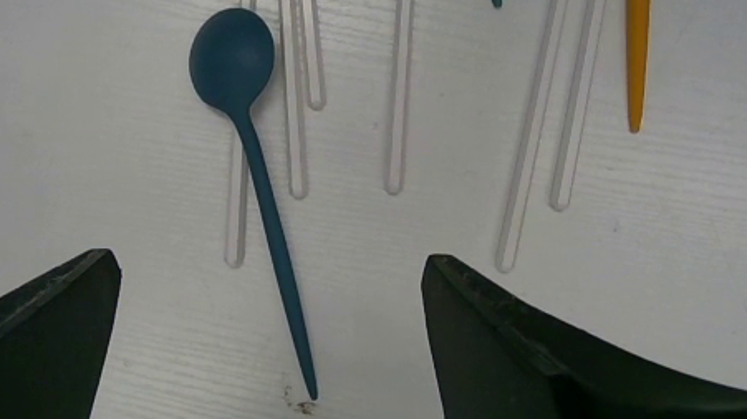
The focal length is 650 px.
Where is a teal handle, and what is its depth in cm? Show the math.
Location: (257, 164)
Opposite edges: (243, 115), (317, 397)
Apparent size = sqrt((317 - 243)**2 + (397 - 115)**2) = 292 px
Real size ~ 12.9 cm
Distance from the camera = focal length * real size / apparent size = 650 * 12.9 / 292 = 28.7 cm
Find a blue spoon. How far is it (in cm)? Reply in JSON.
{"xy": [231, 57], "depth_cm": 26.7}
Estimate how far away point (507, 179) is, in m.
0.280
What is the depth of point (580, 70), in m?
0.274
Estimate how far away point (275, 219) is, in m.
0.284
